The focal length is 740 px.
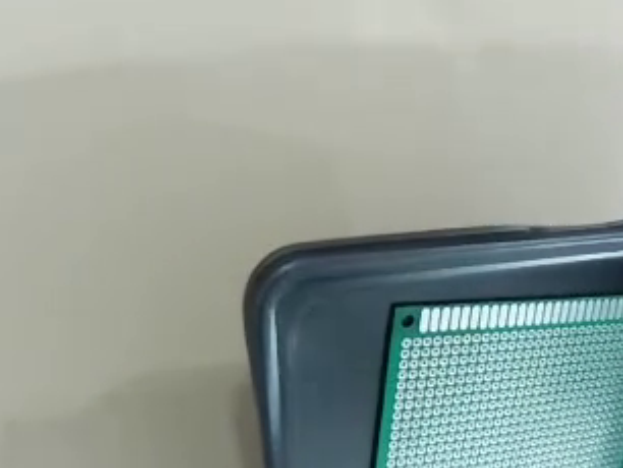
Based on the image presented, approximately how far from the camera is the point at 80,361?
168 millimetres

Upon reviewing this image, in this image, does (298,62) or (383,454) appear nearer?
(383,454)

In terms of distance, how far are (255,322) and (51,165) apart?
79 millimetres

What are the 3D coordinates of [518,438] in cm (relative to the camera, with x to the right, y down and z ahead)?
(4.7, 4.5, 15.8)

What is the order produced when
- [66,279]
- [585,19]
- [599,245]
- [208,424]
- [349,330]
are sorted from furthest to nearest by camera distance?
[585,19]
[208,424]
[66,279]
[349,330]
[599,245]

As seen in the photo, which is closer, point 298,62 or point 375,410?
point 375,410

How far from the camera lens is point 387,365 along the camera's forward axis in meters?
0.143

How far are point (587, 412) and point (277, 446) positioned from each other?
3.45 inches

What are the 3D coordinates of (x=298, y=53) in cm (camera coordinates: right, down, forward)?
(-0.3, -4.4, 17.7)

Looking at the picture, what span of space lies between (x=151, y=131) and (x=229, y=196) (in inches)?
0.97

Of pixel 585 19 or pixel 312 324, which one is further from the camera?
pixel 585 19

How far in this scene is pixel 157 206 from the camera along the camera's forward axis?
0.170m

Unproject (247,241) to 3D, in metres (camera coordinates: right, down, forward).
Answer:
(-0.016, 0.002, 0.180)

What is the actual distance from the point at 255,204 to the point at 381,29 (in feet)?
0.184

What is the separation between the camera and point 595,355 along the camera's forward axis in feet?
0.516

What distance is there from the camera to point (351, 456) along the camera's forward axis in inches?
5.81

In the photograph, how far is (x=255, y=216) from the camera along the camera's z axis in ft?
0.591

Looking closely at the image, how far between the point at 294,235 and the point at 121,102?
0.054 metres

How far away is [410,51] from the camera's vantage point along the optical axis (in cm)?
18.9

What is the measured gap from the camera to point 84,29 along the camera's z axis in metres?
0.156

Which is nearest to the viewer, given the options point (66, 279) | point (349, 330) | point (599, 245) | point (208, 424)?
point (599, 245)

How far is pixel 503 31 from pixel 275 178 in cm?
8.0

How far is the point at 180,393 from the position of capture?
180 mm
